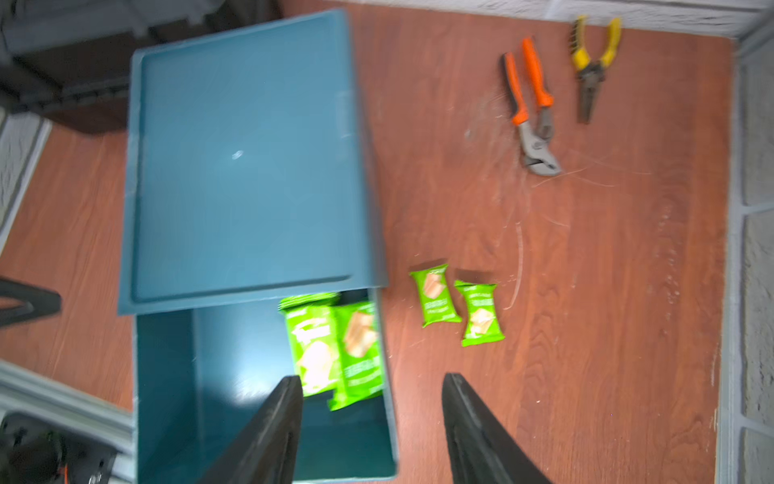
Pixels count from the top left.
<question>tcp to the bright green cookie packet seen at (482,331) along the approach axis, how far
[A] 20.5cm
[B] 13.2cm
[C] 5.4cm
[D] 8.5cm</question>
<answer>A</answer>
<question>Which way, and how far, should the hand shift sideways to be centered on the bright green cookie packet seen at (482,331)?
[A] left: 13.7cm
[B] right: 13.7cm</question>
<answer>B</answer>
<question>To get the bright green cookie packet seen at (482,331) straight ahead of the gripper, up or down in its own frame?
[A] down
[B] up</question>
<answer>A</answer>
